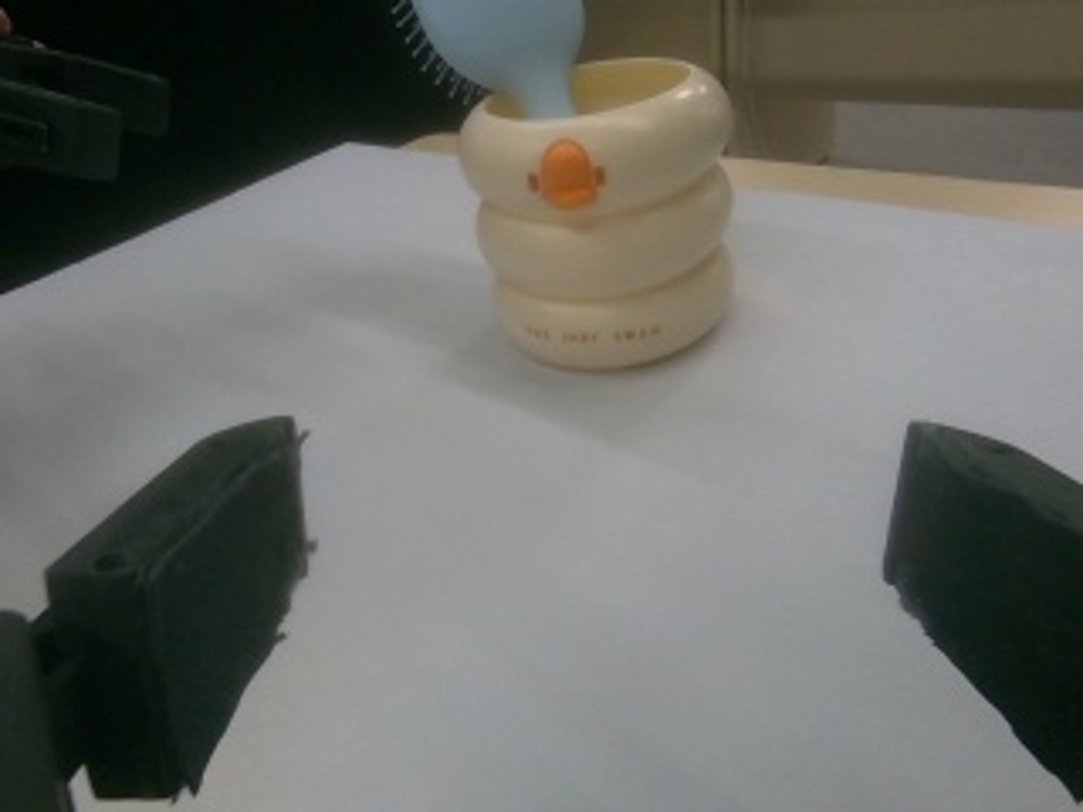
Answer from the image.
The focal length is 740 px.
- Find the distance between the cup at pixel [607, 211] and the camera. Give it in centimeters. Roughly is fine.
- Close to 25 centimeters.
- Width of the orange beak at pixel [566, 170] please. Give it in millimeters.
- It measures about 21 millimeters.
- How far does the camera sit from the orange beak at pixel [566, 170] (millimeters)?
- Its depth is about 241 millimeters.
